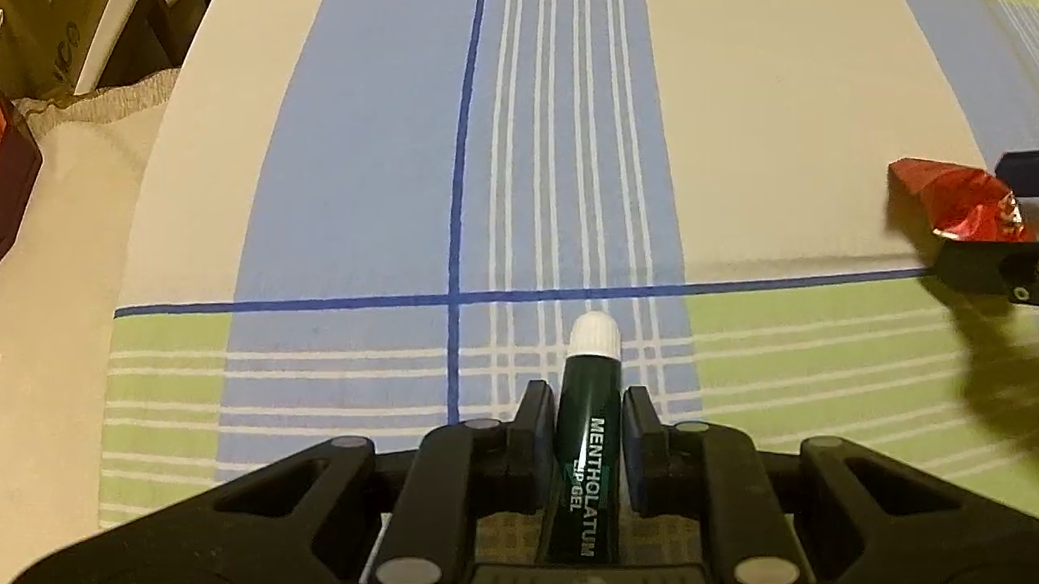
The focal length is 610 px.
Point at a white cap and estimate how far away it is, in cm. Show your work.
Location: (593, 334)
Edges: (570, 332), (620, 337)
Span in the image = √((620 - 570)² + (337 - 332)²) = 50 px
Physical span ≈ 1.4 cm
Depth = focal length · physical span / span in the image = 610 · 1.4 / 50 = 17.1 cm
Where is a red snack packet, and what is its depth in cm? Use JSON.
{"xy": [967, 205], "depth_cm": 18.6}
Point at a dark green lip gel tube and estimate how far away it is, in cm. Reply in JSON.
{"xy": [580, 530], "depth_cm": 11.2}
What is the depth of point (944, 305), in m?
0.19
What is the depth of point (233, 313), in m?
0.17
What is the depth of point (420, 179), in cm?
20.0
